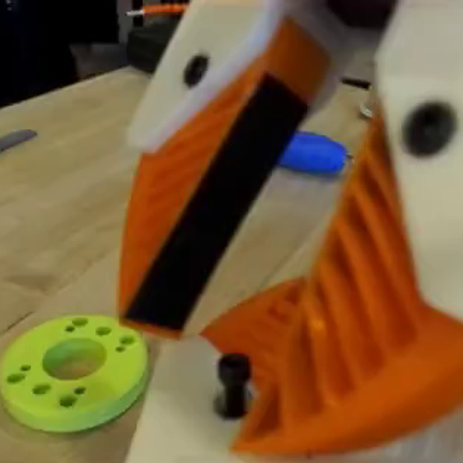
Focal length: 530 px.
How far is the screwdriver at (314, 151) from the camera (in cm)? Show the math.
True size ≈ 4.5 cm
Edges: (310, 173), (319, 134)
Apparent size = √((319 - 310)² + (173 - 134)²) = 40 px
Depth = focal length × true size / apparent size = 530 × 4.5 / 40 = 59.6 cm
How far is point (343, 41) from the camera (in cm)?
16.8
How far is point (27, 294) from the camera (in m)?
0.412
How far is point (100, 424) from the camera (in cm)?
32.6
